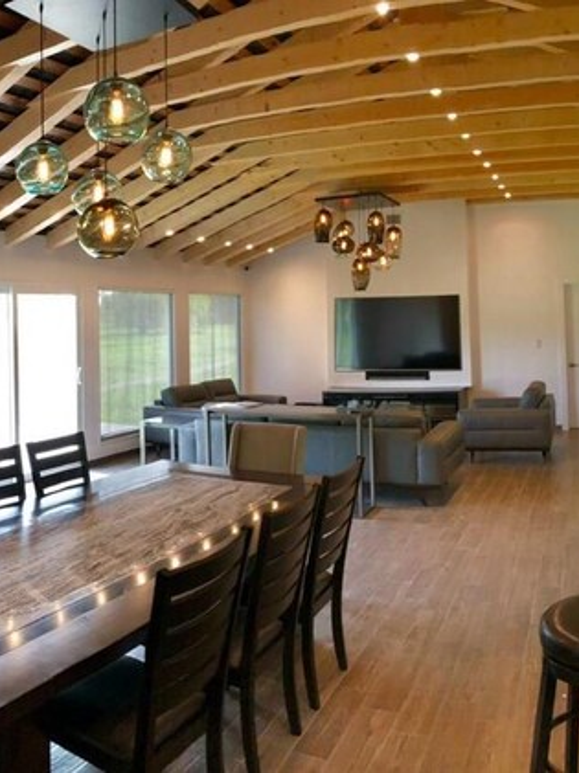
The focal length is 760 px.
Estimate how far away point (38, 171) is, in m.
3.36
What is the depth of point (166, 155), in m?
3.35
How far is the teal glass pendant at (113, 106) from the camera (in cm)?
298.0
